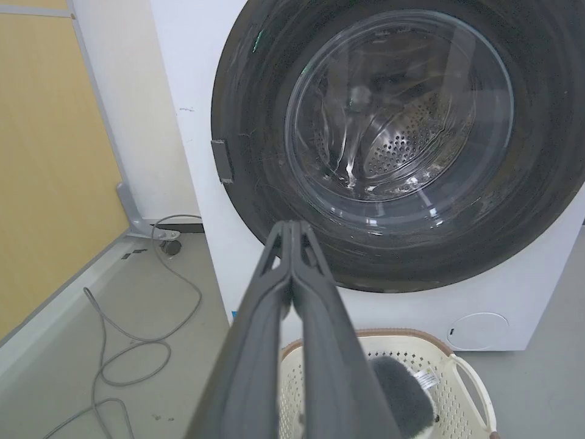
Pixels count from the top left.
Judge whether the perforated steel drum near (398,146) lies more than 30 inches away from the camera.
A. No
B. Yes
A

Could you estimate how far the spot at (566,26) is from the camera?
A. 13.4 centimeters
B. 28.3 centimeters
B

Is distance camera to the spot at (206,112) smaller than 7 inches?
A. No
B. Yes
A

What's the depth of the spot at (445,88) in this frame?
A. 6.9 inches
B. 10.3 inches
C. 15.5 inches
C

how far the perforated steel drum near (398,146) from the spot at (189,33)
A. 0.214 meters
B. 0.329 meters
B

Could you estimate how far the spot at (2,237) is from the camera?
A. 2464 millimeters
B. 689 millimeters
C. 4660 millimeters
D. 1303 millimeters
B

